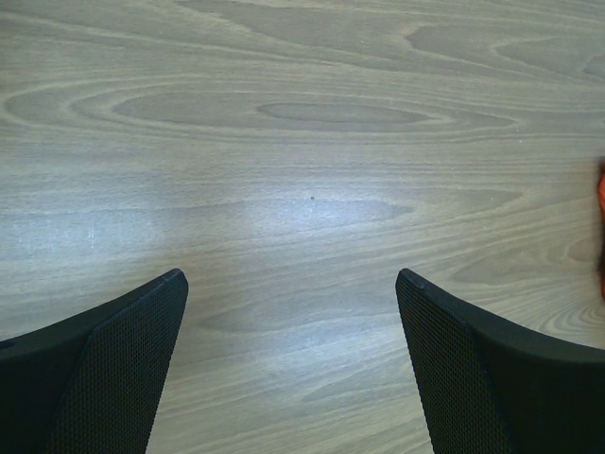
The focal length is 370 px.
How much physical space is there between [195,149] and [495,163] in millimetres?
278

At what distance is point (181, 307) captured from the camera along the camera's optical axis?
0.144 metres

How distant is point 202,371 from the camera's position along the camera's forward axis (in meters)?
0.246

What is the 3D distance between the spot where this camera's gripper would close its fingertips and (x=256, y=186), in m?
0.131

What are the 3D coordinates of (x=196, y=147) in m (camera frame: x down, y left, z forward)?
(-0.058, 0.074, 0.252)

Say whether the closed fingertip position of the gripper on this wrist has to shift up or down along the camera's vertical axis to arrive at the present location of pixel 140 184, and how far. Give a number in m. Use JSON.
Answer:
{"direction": "up", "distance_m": 0.049}

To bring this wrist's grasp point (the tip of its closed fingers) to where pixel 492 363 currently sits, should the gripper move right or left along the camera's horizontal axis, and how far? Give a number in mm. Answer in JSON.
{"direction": "right", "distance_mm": 44}

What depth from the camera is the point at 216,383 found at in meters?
0.249

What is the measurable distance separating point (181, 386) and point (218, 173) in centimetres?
14.4

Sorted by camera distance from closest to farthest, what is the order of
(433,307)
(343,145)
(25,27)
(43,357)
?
(43,357) → (433,307) → (25,27) → (343,145)

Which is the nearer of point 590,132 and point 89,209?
point 89,209

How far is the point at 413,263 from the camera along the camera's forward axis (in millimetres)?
313

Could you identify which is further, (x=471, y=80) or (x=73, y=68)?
(x=471, y=80)

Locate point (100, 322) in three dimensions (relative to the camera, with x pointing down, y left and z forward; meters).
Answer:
(0.023, 0.051, 0.092)

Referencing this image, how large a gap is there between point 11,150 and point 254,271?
0.163m

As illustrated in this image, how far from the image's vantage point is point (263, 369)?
26.1 centimetres

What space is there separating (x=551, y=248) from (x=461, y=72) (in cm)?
20.0

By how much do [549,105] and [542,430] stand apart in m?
0.427

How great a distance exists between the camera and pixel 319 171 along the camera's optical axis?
0.285 metres

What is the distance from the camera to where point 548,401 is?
0.057 metres

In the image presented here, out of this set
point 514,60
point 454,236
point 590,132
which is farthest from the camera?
point 590,132

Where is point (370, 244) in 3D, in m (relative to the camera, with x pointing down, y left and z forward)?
(0.010, -0.052, 0.298)

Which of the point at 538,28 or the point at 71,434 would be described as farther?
the point at 538,28

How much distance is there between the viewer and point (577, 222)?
15.51 inches

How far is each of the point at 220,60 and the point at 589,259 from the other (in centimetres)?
42.2

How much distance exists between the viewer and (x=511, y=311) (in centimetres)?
35.2

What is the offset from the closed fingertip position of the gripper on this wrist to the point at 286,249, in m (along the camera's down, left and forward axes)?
(-0.006, 0.007, 0.123)
